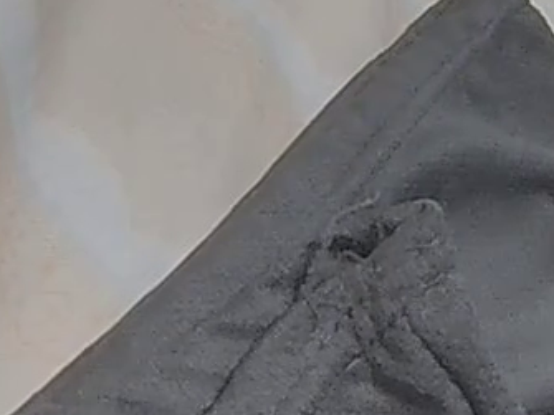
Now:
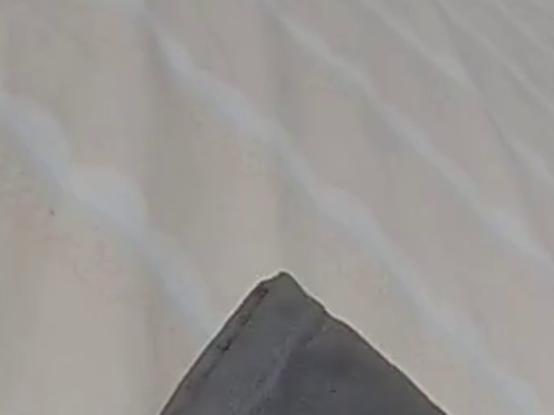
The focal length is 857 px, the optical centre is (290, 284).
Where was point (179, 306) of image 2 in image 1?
out of view
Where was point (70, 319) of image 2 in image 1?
out of view
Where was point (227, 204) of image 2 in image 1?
out of view
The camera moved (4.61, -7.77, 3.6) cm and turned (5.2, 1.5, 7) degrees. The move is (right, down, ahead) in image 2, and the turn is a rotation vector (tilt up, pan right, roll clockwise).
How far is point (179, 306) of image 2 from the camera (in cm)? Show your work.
Match in image 1: out of view, so can't triangulate
Depth by eye: about 22.2 cm
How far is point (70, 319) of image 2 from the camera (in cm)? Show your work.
Match in image 1: out of view, so can't triangulate
Depth by eye: about 20.2 cm
